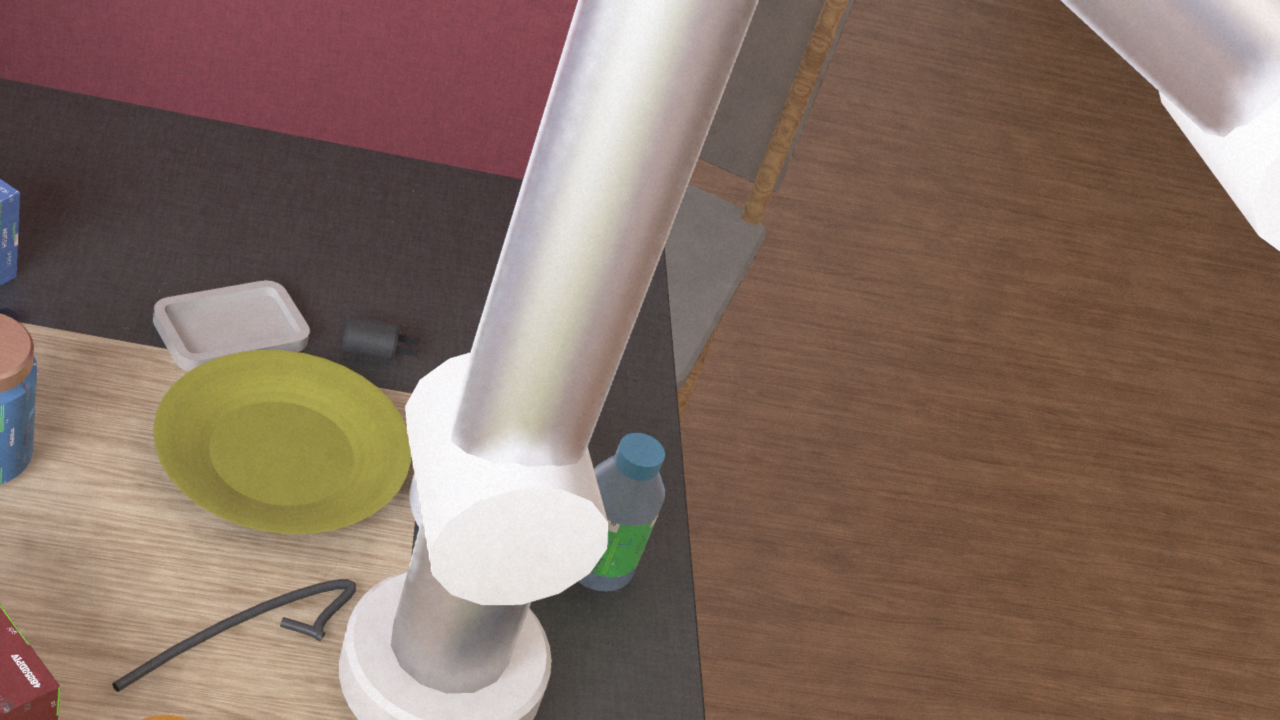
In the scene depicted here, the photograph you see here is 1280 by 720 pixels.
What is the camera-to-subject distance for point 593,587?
1141mm

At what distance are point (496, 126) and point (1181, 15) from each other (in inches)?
30.80

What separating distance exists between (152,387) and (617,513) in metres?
0.337

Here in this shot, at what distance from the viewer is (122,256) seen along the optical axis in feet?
4.121

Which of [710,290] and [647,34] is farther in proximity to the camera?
[710,290]

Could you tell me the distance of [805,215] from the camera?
10.624 feet

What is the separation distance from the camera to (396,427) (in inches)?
46.39

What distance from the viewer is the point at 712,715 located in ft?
7.552

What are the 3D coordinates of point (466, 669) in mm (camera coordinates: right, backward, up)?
(-101, -992, -180)

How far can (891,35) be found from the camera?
3.861 metres

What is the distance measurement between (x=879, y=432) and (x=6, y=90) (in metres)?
1.755

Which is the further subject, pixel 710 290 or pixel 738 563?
pixel 738 563

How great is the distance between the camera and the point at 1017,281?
3268mm

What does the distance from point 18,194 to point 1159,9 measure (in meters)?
0.778

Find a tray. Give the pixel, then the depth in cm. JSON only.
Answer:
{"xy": [229, 322], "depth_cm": 123.0}

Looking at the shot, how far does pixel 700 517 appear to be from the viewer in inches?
101.23

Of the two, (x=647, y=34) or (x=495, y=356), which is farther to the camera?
(x=495, y=356)

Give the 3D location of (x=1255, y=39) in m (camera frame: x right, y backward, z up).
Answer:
(0.266, -0.738, 0.138)
